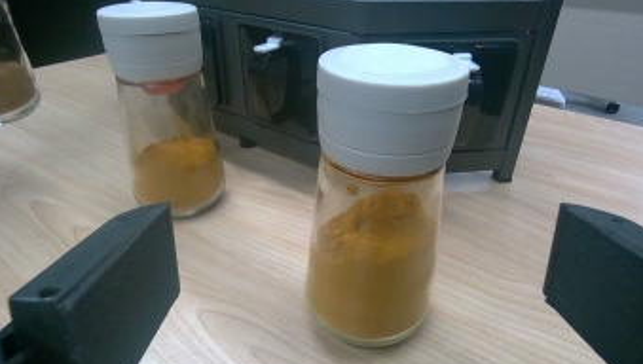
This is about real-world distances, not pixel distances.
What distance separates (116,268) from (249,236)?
25.2 cm

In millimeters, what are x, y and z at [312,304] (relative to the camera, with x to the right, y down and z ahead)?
(-6, 71, 236)

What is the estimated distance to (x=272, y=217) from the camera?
0.338m

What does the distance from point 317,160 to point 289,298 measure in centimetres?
15.9

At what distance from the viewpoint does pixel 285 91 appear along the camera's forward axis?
0.371 meters

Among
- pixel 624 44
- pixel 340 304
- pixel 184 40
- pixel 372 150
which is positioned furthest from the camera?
pixel 624 44

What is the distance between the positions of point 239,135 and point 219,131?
4.1 cm

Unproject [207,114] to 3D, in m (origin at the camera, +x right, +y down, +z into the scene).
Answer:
(-0.087, -0.051, 0.316)

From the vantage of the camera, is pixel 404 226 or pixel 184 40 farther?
pixel 184 40

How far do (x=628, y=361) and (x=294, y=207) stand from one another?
287mm

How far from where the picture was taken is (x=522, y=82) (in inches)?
13.35

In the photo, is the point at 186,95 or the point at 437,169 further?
the point at 186,95

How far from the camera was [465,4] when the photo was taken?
303mm

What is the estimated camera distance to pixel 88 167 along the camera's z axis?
15.61 inches

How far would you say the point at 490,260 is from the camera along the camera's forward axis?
0.977 feet

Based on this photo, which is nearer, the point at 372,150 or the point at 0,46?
the point at 372,150

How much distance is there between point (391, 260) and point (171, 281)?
5.10 inches

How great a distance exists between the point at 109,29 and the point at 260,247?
175mm

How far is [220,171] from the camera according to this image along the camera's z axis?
0.344 m

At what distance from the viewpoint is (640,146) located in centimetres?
45.9

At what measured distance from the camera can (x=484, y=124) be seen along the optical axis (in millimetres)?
354

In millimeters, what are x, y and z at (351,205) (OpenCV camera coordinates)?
(14, 11, 192)

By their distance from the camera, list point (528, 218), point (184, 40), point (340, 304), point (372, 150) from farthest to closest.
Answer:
point (528, 218), point (184, 40), point (340, 304), point (372, 150)
